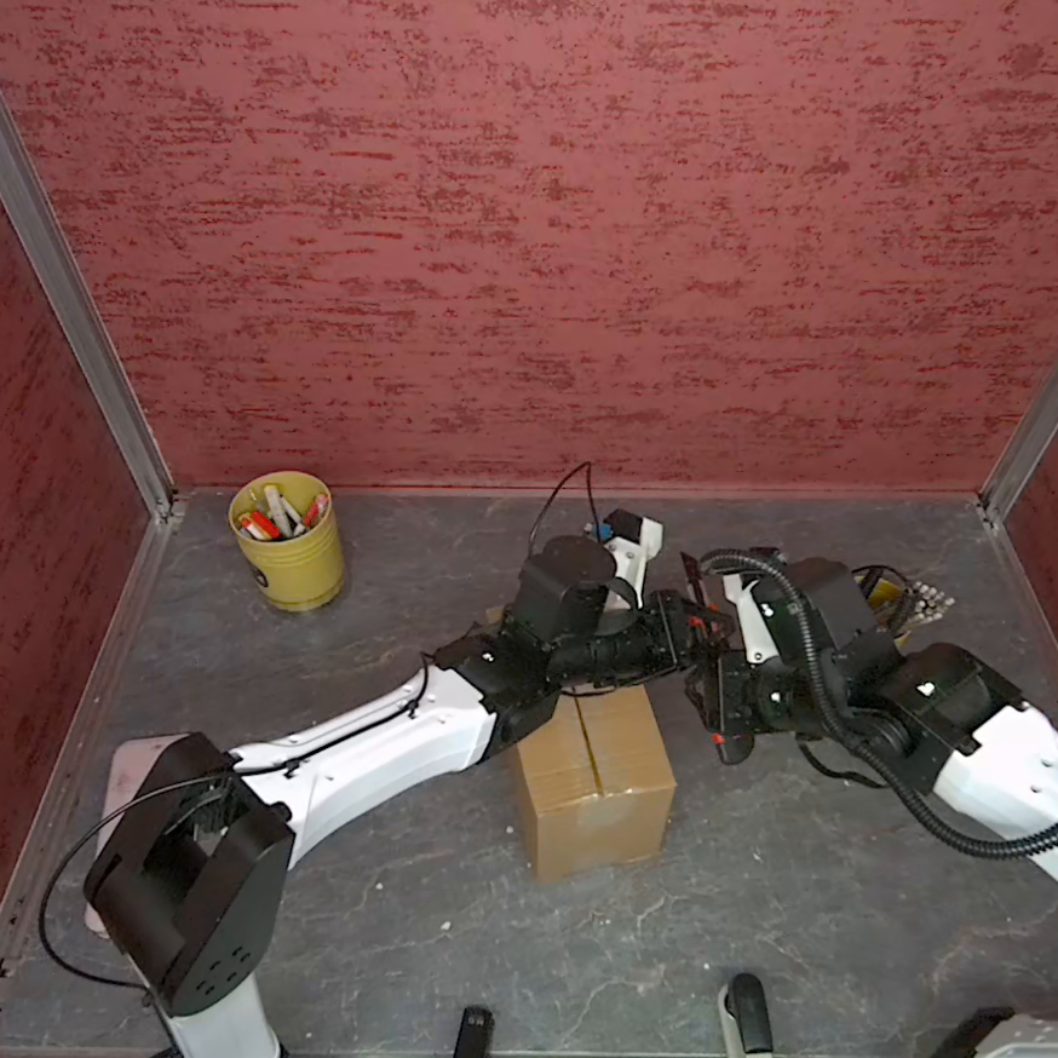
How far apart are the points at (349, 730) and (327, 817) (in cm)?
5.4
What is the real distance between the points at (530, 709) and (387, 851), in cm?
36.9
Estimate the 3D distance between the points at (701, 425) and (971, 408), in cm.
35.3
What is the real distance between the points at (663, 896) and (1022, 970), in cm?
34.6
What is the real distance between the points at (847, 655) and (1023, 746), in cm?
11.2
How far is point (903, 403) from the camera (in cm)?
114.5
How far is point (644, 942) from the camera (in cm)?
85.5
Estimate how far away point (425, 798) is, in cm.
94.8
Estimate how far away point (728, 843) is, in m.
0.92
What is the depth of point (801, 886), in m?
0.89
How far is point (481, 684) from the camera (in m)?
0.62
